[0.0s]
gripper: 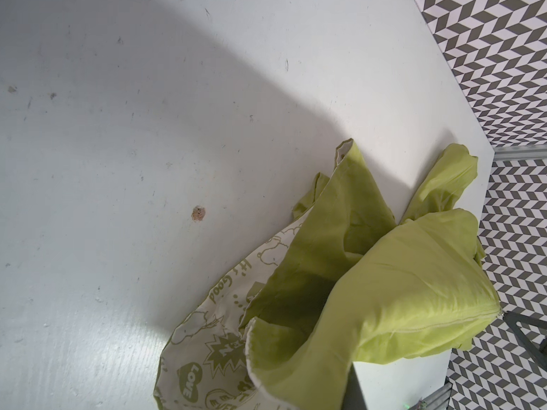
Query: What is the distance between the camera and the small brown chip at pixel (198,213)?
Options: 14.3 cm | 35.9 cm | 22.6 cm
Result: 22.6 cm
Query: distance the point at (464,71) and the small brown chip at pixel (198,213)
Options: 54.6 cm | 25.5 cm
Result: 54.6 cm
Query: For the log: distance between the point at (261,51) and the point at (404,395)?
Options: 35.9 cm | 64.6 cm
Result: 64.6 cm
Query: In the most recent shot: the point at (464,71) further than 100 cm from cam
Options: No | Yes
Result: No
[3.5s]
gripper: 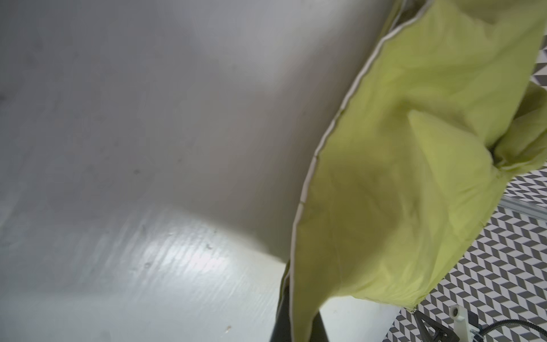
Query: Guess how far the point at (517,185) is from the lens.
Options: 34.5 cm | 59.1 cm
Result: 59.1 cm
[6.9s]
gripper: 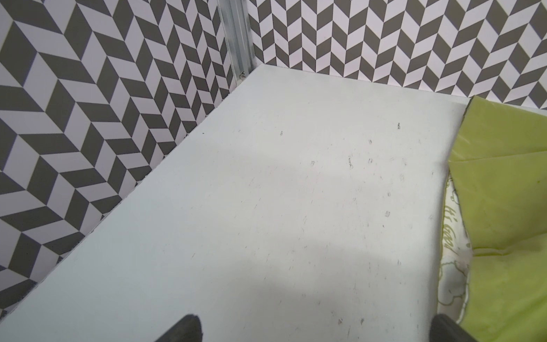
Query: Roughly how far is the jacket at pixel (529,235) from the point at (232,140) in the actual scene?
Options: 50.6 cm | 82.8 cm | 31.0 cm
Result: 31.0 cm
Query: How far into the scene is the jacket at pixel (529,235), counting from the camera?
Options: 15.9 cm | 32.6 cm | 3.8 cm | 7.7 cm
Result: 15.9 cm
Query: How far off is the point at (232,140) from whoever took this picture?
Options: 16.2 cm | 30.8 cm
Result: 30.8 cm
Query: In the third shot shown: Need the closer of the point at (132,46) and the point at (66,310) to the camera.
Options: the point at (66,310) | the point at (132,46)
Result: the point at (66,310)
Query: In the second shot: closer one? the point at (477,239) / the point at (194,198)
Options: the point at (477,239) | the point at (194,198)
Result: the point at (194,198)
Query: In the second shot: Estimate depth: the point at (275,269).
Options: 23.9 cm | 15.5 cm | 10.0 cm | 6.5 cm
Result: 15.5 cm
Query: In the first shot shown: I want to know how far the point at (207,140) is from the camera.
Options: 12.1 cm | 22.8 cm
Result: 22.8 cm
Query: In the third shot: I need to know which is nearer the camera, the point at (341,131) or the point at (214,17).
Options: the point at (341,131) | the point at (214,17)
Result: the point at (341,131)
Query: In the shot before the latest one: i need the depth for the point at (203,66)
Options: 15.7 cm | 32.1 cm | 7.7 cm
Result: 7.7 cm
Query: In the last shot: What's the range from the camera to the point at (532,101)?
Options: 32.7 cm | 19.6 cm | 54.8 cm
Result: 32.7 cm
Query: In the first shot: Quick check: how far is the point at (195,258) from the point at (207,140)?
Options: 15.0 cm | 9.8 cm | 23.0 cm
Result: 9.8 cm
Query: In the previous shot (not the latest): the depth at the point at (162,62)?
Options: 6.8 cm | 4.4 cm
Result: 6.8 cm
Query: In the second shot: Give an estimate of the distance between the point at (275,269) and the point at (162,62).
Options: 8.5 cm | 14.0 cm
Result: 14.0 cm
